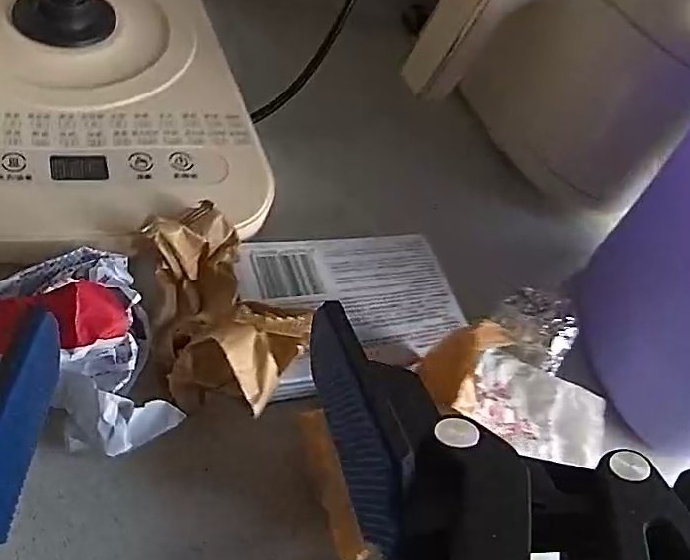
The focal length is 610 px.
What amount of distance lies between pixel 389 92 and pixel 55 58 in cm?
22.0

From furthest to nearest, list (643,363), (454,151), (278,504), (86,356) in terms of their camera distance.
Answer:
(454,151) > (643,363) > (278,504) > (86,356)

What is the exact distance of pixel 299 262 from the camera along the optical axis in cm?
25.6

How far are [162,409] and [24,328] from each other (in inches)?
3.54

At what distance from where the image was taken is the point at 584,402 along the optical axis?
0.277 meters

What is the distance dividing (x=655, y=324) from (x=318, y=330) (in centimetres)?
23.2

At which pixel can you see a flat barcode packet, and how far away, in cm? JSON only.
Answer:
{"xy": [350, 271], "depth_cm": 26.4}

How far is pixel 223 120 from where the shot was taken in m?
0.276

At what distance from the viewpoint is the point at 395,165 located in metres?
0.352

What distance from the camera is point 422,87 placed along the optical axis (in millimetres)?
361

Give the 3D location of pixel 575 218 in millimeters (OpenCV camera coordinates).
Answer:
(163, -36, 406)

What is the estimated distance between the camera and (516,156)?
390 millimetres

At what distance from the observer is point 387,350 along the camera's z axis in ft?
0.823

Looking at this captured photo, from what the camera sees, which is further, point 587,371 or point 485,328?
point 587,371

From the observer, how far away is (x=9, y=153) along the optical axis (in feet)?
0.701

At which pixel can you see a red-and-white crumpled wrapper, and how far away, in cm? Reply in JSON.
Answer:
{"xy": [83, 322], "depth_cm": 15.8}

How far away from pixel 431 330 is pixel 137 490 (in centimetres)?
13.7

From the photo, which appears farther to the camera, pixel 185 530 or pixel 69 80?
pixel 69 80

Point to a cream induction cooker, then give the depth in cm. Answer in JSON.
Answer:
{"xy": [72, 104], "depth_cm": 24.2}

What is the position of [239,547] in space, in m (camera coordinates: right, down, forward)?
(-0.032, 0.097, 0.203)
